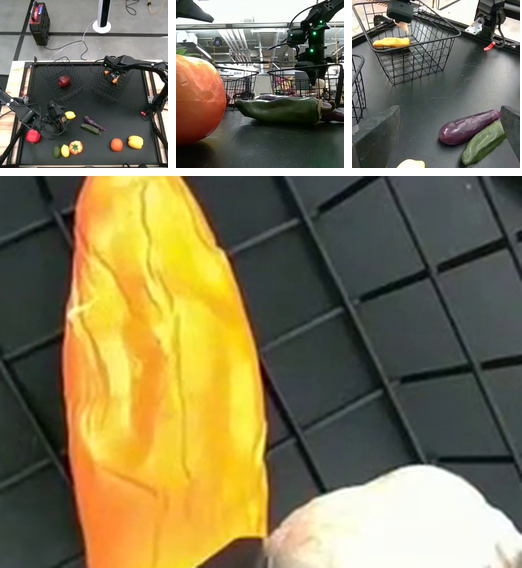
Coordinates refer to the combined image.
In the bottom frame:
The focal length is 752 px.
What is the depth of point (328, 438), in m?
0.208
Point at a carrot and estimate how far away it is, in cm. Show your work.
Location: (154, 399)
Endpoints: (63, 387), (258, 368)
Span in the image = √((258 − 63)² + (387 − 368)²) = 196 px
Real span ≈ 4.2 cm
Depth = focal length × real span / span in the image = 752 × 4.2 / 196 = 16.1 cm
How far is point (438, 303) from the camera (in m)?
0.216
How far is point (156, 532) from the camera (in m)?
0.159
